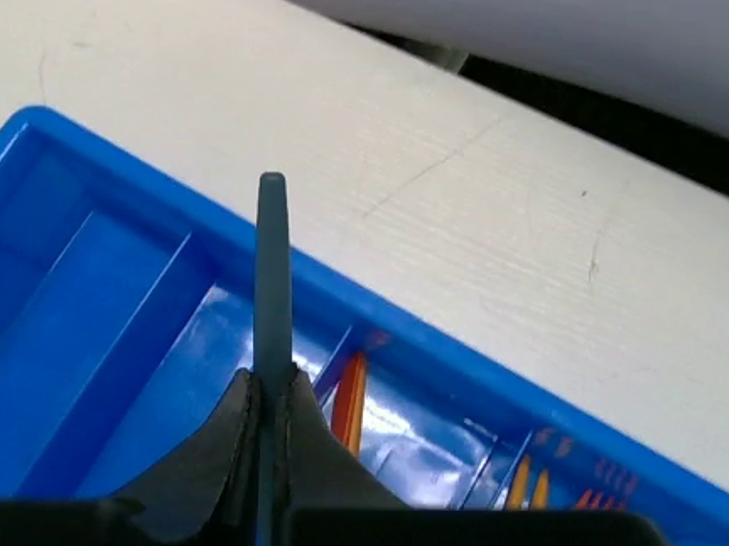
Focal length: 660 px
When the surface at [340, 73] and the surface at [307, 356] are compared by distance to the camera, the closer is the surface at [307, 356].
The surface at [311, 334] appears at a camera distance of 33.3 cm.
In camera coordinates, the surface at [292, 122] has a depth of 37.9 cm.
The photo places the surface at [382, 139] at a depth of 37.5 cm.
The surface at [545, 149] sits 37.4 cm from the camera.
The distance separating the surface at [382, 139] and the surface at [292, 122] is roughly 5.2 cm.
